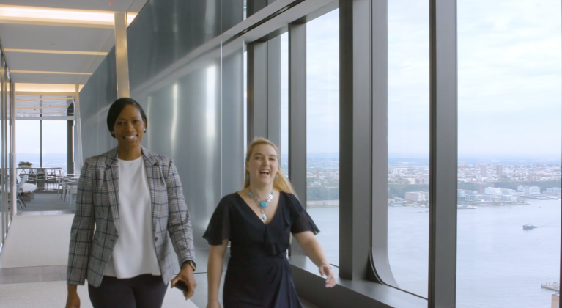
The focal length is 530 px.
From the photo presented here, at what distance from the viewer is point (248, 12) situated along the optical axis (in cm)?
648

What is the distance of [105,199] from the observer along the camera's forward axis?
2295 millimetres

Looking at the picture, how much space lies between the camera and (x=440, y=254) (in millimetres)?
3980

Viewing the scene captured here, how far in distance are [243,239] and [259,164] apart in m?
0.36

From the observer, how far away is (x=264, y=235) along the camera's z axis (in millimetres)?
2400

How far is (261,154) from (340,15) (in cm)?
307

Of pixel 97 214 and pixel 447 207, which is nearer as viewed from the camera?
pixel 97 214

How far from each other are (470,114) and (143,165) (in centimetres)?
257

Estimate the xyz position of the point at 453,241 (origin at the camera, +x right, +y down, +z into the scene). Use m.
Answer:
(1.31, 0.66, 4.03)

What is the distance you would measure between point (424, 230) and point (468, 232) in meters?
0.67

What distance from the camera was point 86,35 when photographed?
7812 mm

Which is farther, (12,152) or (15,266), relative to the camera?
(12,152)

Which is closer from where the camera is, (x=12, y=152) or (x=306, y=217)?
(x=306, y=217)

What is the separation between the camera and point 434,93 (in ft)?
13.0

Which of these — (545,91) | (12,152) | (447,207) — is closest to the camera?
(545,91)

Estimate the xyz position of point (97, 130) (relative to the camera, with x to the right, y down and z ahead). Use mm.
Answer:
(-2589, -335, 7480)

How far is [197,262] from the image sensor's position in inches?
267

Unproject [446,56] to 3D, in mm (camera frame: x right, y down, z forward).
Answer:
(1246, -736, 3998)

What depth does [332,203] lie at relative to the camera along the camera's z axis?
6.20m

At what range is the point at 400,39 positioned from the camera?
4852mm

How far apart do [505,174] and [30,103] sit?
12015mm

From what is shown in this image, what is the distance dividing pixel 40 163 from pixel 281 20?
13090mm

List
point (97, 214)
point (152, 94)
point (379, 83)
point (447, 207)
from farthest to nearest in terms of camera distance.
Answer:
point (152, 94) → point (379, 83) → point (447, 207) → point (97, 214)
